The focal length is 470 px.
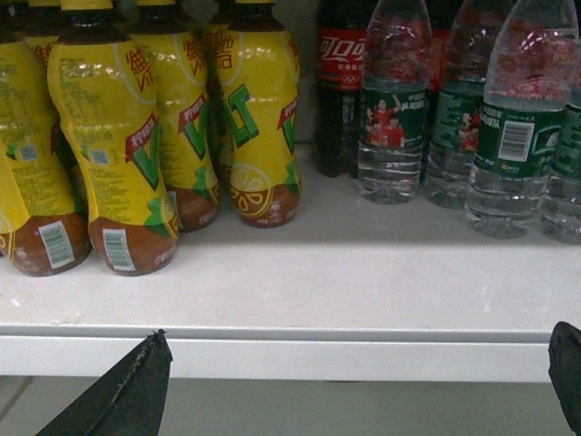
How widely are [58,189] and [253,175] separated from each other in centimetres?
15.2

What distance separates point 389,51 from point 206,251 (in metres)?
0.24

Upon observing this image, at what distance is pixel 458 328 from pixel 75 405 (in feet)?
0.92

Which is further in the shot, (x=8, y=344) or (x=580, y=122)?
(x=580, y=122)

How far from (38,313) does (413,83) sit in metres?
0.36

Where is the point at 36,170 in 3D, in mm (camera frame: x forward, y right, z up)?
(342, -181, 33)

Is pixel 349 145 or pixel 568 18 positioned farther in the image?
pixel 349 145

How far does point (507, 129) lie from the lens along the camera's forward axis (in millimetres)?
369

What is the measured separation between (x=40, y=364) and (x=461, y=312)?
296mm

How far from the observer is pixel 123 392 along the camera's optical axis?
0.258 feet

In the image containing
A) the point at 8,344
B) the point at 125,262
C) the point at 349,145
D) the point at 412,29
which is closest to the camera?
the point at 8,344

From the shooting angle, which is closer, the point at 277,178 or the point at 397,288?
the point at 397,288

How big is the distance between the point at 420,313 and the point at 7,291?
1.014ft

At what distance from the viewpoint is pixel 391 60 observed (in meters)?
0.42

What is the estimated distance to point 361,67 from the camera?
46.6 centimetres

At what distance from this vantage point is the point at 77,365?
0.32 metres

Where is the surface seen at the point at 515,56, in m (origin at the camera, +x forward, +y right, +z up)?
(0.352, 0.171, 0.123)

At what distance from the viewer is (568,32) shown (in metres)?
0.34

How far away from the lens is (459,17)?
0.41 meters

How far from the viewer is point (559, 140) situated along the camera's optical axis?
1.252 ft

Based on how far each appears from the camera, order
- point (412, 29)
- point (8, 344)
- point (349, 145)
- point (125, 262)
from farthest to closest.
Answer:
1. point (349, 145)
2. point (412, 29)
3. point (125, 262)
4. point (8, 344)

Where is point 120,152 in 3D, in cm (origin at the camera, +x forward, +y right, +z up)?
(32.3, -11.5, 4.4)

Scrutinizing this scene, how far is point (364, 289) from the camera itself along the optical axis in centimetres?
35.2
